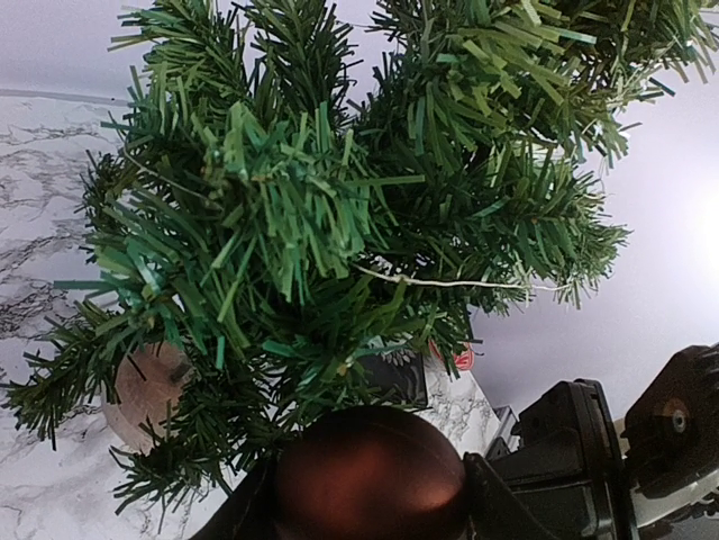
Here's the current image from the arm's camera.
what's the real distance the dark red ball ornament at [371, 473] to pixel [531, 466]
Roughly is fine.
Approximately 96 mm.

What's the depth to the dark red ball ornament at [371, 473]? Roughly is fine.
Its depth is about 66 mm.

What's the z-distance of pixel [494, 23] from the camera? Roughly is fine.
About 70 mm.

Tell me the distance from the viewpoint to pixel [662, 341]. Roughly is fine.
I'd say 561 mm.

